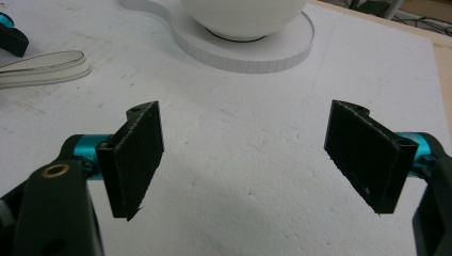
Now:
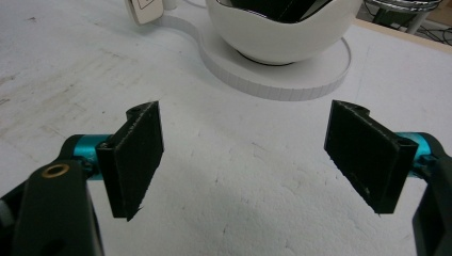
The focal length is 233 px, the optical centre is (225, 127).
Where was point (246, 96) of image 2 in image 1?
[216, 70]
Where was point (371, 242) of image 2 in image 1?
[325, 186]
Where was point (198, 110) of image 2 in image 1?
[170, 83]
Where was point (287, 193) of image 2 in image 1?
[252, 150]
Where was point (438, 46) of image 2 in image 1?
[398, 26]
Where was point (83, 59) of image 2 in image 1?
[56, 41]
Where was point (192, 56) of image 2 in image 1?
[165, 36]
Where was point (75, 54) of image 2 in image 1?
[47, 37]
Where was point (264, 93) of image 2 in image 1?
[233, 66]
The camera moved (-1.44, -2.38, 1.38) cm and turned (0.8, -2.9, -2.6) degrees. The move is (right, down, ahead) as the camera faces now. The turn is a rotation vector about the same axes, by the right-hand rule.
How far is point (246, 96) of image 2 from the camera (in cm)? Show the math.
Match in image 1: (216, 70)
Lens distortion: small
With the camera's turn undone = (216, 70) rotated by (-0.8, 2.9, 2.6) degrees = (230, 73)
Shift in y = 73 − 96 = -23 px
Pixels from centre = 73 − 127 = -54 px
Depth = (focal length × move down − pixels from centre × move ahead) / shift = (233 × (-2.38) − (-54) × 1.38) / (-23) = (-554.54 − (-74.52)) / (-23) = -480.02 / (-23) = 20.9 cm
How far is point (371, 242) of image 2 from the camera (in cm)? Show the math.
Match in image 1: (325, 186)
Lens distortion: small
With the camera's turn undone = (325, 186) rotated by (-0.8, 2.9, 2.6) degrees = (337, 196)
Shift in y = 196 − 242 = -46 px
Pixels from centre = 196 − 127 = 69 px
Depth = (focal length × move down − pixels from centre × move ahead) / shift = (233 × (-2.38) − 69 × 1.38) / (-46) = (-554.54 − 95.22) / (-46) = -649.76 / (-46) = 14.1 cm
